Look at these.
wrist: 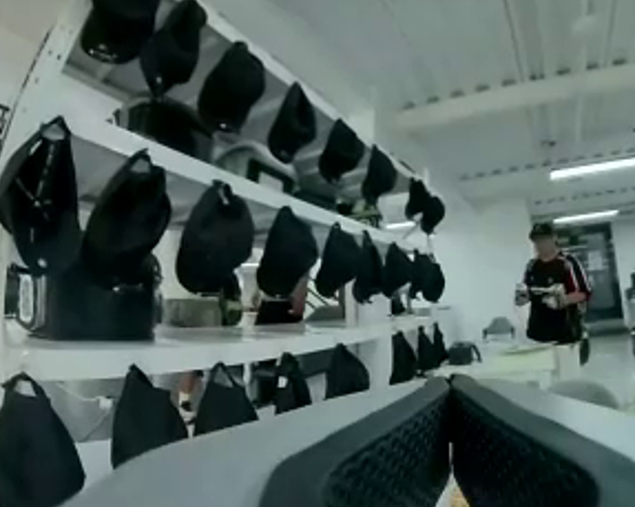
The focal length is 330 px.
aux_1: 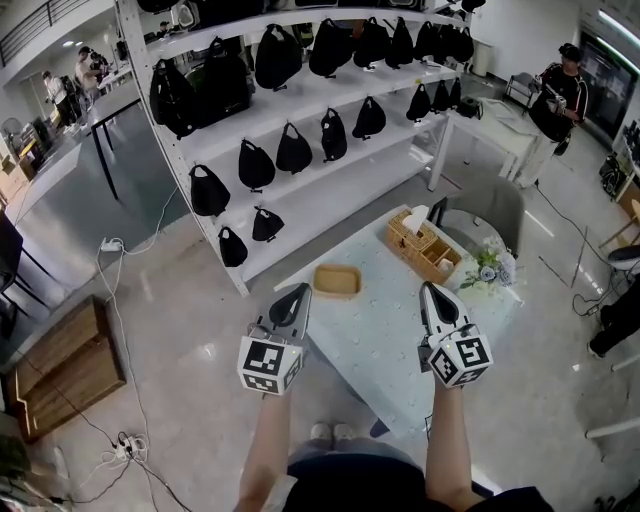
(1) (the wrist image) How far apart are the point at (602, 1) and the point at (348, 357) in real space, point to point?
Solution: 2451 millimetres
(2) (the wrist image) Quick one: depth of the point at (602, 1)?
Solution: 1179 millimetres
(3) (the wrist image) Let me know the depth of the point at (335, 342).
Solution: 1134 millimetres
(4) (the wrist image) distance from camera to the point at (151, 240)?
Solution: 660 millimetres
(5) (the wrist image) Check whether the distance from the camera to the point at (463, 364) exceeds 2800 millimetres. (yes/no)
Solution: No
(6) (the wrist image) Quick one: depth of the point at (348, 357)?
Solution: 1116 millimetres
